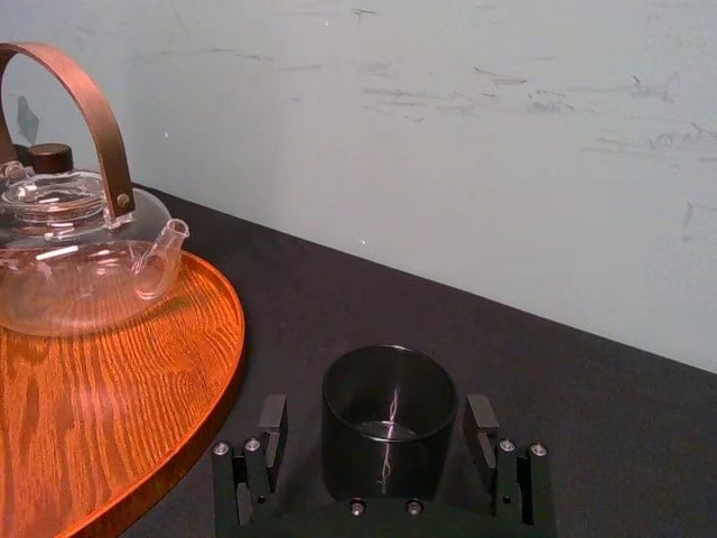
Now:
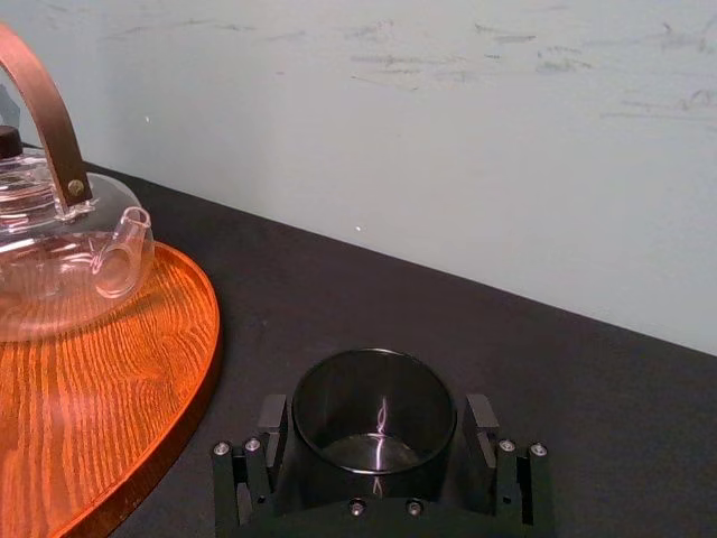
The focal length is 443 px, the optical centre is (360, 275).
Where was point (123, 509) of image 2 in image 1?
[173, 478]
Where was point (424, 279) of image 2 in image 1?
[423, 289]
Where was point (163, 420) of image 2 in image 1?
[199, 407]
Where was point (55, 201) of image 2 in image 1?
[103, 212]
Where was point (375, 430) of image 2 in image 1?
[387, 419]
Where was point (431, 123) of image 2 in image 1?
[434, 150]
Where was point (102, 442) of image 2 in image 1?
[147, 423]
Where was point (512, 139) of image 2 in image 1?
[505, 167]
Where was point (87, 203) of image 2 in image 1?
[130, 214]
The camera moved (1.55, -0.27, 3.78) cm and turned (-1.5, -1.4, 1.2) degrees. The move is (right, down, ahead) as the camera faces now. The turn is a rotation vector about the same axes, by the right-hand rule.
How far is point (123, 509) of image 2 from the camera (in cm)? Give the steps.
Same point in image 1: (173, 478)
Lens distortion: small
Without the rotation = (173, 478) rotated by (1.5, 1.4, -1.2) degrees = (192, 466)
Parallax in x = 192 - 123 = 69 px
Pixels from centre = 192 - 360 = -168 px
Depth = (focal length · move right - pixels from centre · move ahead) / parallax = (443 · 1.55 - (-168) · 3.78) / 69 = (686.65 - (-635.04)) / 69 = 1321.69 / 69 = 19.2 cm
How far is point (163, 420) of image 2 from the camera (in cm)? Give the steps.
Same point in image 1: (199, 407)
Lens distortion: small
Without the rotation = (199, 407) rotated by (1.5, 1.4, -1.2) degrees = (215, 397)
Parallax in x = 215 - 163 = 52 px
Pixels from centre = 215 - 360 = -145 px
Depth = (focal length · move right - pixels from centre · move ahead) / parallax = (443 · 1.55 - (-145) · 3.78) / 52 = (686.65 - (-548.1)) / 52 = 1234.75 / 52 = 23.7 cm
